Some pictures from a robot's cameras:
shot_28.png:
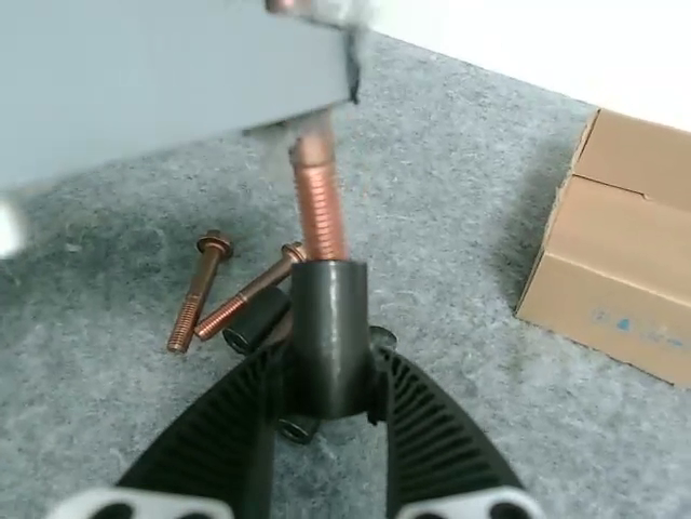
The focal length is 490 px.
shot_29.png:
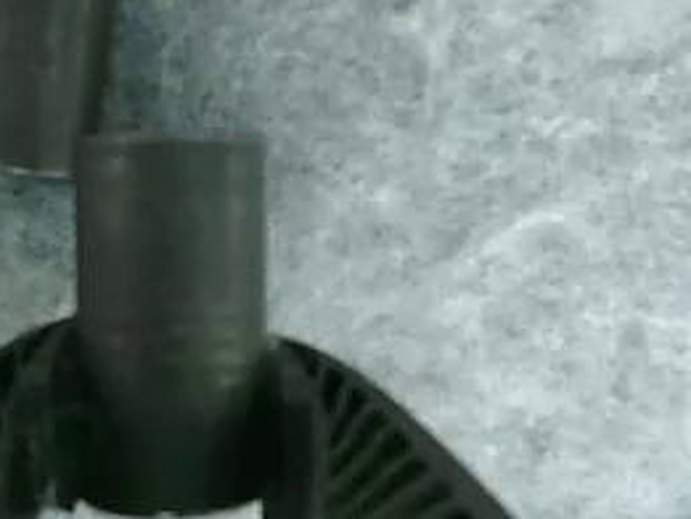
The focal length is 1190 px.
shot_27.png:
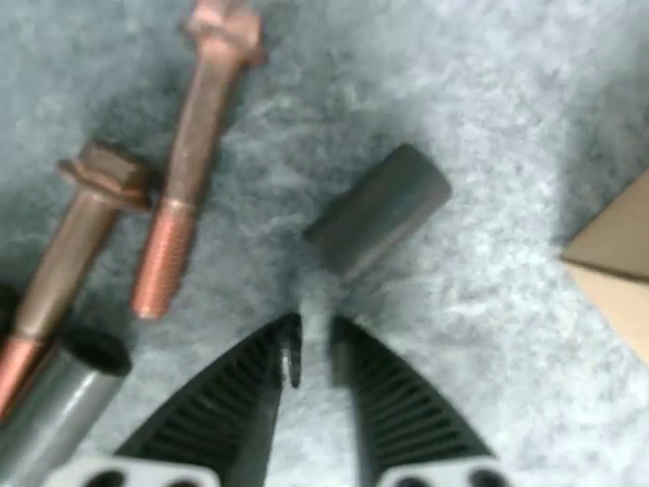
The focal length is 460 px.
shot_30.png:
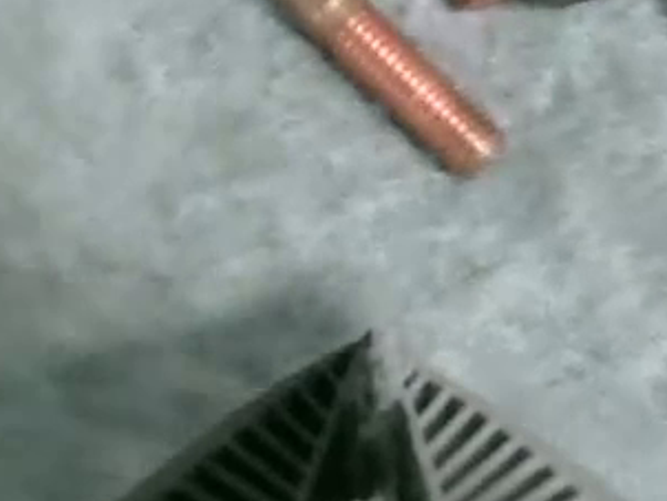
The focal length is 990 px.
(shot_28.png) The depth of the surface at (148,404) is 0.220 m.
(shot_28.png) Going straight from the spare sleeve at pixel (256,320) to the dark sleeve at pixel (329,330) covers 0.133 m.
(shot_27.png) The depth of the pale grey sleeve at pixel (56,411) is 0.100 m.
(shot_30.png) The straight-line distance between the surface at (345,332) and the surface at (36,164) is 0.053 m.
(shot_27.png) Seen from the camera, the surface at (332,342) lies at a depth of 0.116 m.
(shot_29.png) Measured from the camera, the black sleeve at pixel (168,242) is 0.113 m away.
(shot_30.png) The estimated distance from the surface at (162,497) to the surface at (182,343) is 0.046 m.
